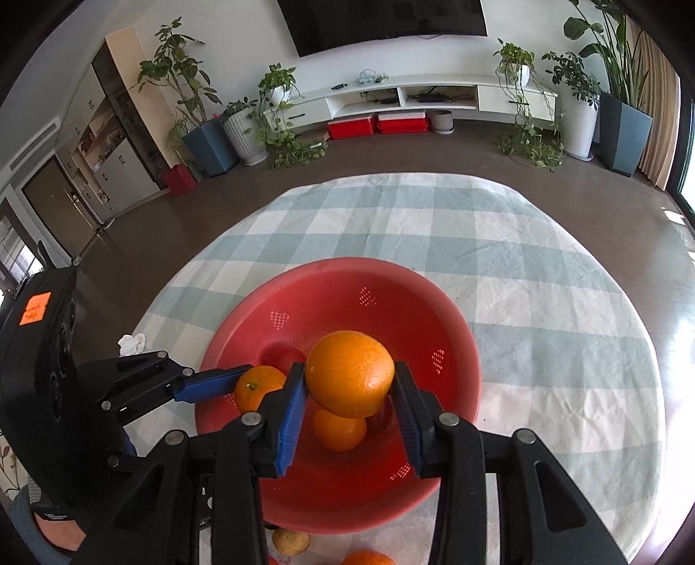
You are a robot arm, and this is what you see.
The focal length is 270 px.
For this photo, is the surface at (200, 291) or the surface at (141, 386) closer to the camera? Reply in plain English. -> The nearer to the camera, of the surface at (200, 291) and the surface at (141, 386), is the surface at (141, 386).
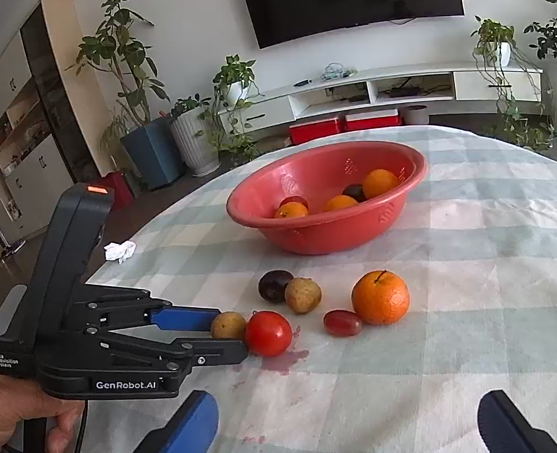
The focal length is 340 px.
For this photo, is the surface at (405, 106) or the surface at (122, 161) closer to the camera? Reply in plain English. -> The nearer to the camera, of the surface at (405, 106) and the surface at (122, 161), is the surface at (405, 106).
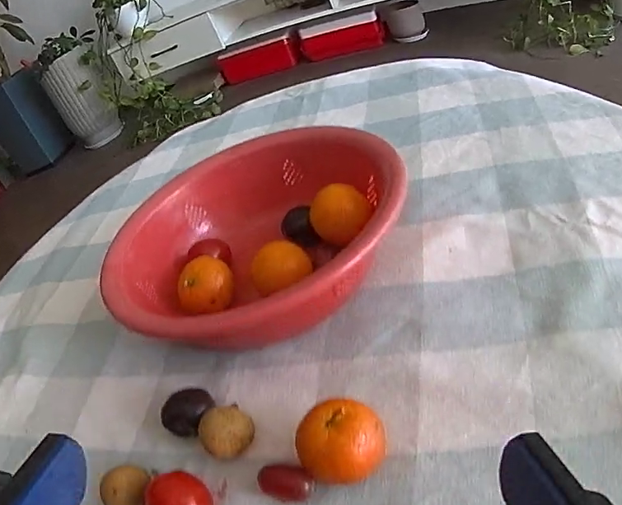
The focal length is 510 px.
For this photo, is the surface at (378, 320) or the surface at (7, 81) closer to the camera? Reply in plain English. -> The nearer to the camera, of the surface at (378, 320) and the surface at (7, 81), is the surface at (378, 320).
